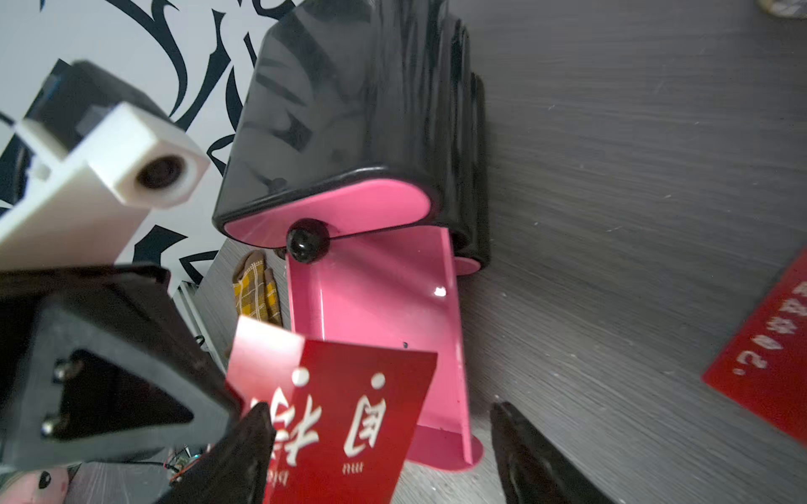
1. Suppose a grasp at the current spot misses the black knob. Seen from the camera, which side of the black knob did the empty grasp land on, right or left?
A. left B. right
B
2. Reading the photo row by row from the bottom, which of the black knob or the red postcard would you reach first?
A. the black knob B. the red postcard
B
